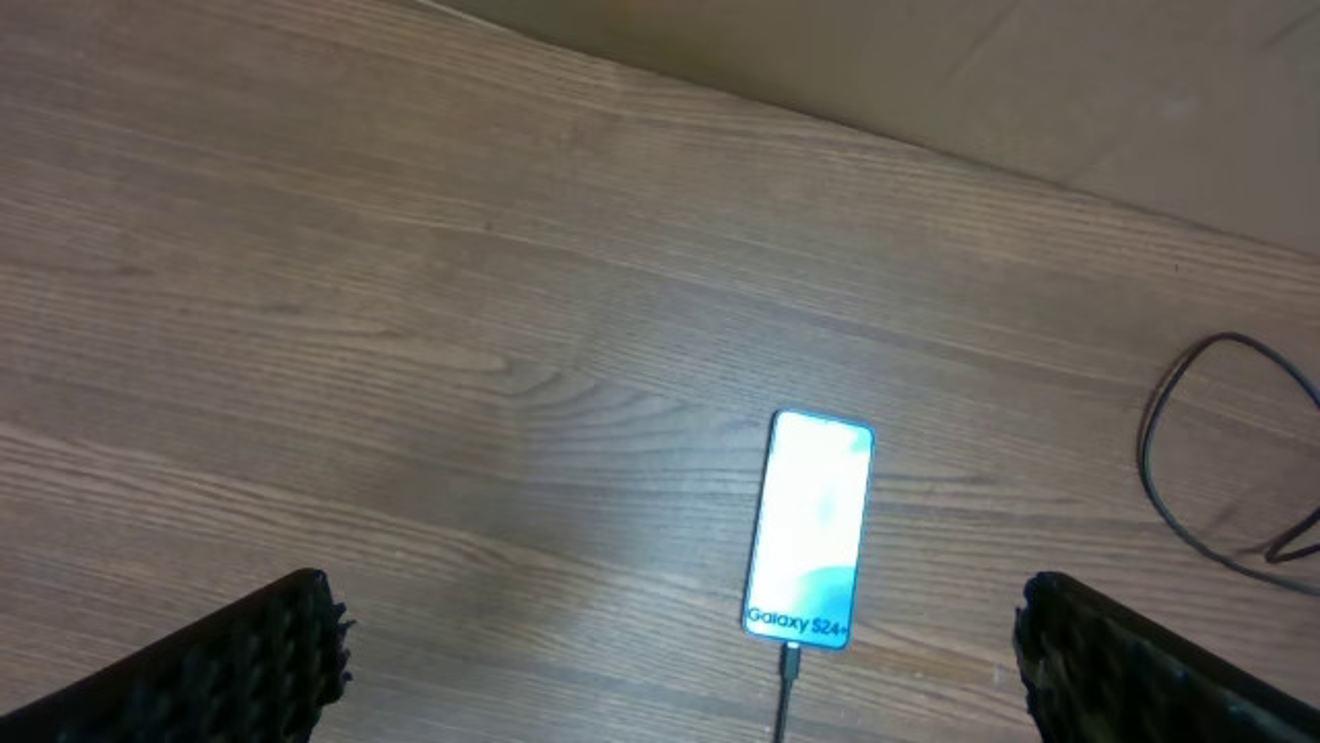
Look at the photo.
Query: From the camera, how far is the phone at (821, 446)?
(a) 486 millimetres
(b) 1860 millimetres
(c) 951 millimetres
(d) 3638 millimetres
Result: a
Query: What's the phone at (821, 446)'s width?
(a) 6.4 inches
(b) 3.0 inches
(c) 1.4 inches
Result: b
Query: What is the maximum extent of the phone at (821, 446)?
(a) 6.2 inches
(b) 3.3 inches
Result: a
